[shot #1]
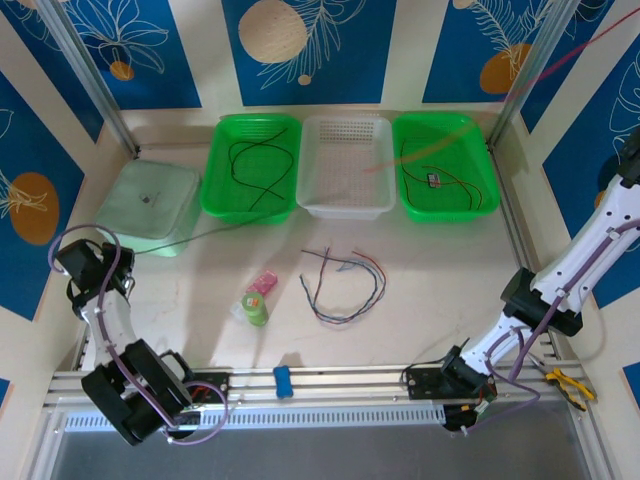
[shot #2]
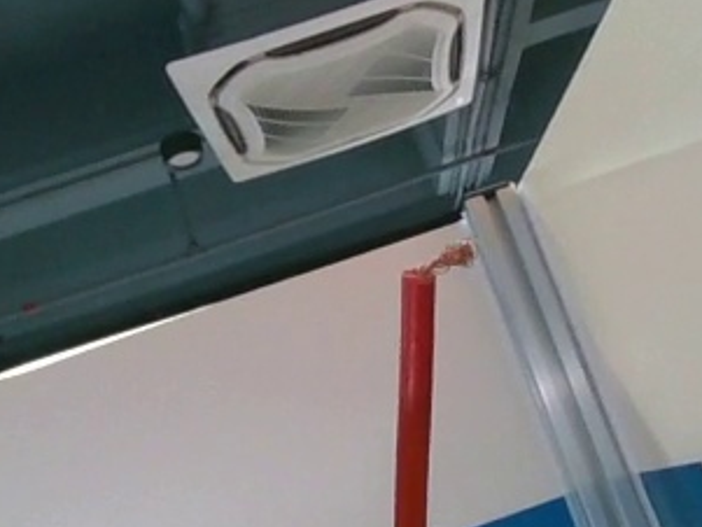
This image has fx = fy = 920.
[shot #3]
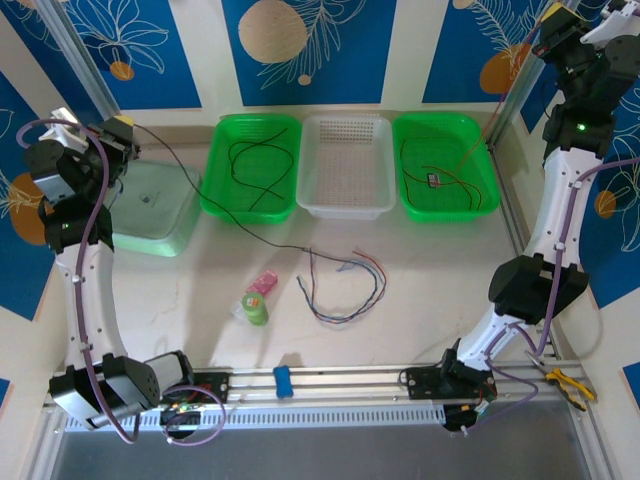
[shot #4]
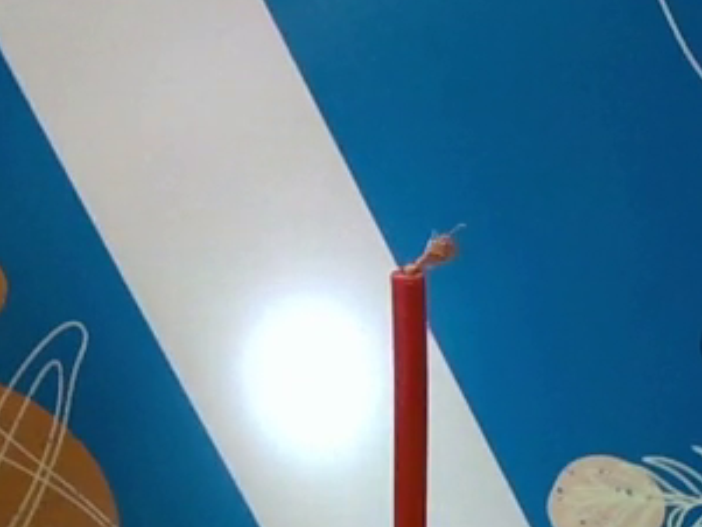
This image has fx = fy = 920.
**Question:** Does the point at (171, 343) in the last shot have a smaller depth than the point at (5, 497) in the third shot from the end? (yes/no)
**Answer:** Yes

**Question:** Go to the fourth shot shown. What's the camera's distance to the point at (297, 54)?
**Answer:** 0.381 meters

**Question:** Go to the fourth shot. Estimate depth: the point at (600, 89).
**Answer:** 0.348 meters

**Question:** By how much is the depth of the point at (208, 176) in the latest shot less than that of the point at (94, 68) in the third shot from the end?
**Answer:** 3.037 meters

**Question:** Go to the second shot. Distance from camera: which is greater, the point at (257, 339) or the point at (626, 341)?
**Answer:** The point at (257, 339)

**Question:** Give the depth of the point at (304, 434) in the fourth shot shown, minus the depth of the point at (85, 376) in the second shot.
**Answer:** -0.167 meters

